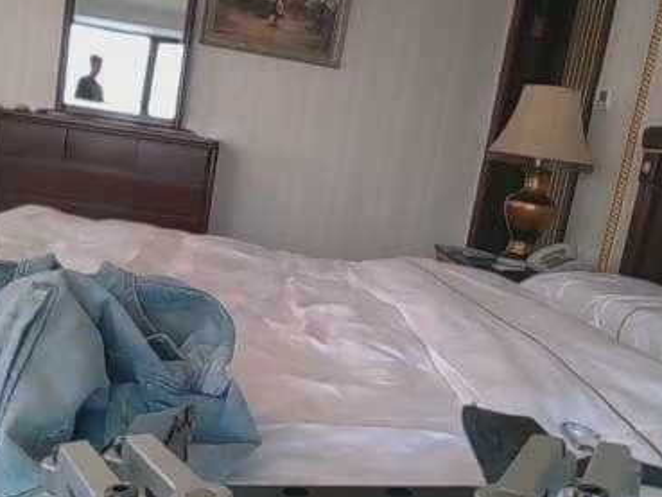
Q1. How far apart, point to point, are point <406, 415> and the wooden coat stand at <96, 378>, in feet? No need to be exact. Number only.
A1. no wooden coat stand in this image

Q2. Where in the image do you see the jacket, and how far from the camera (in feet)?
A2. <2, 365>, 2 feet

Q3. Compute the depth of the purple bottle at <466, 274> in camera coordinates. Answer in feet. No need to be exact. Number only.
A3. not in frame

